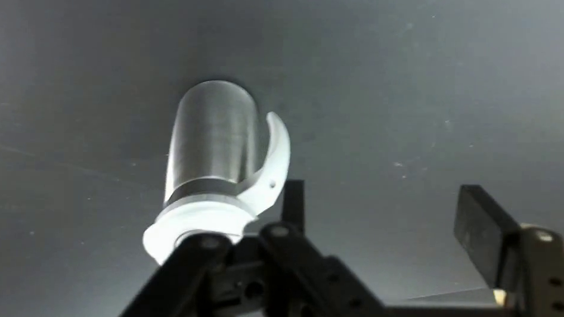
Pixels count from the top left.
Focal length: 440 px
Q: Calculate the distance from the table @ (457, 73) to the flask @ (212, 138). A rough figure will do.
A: 33 cm.
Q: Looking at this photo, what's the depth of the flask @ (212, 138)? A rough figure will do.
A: 43 cm.
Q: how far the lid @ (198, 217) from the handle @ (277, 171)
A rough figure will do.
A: 7 cm.
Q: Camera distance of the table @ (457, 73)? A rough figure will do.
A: 55 cm.
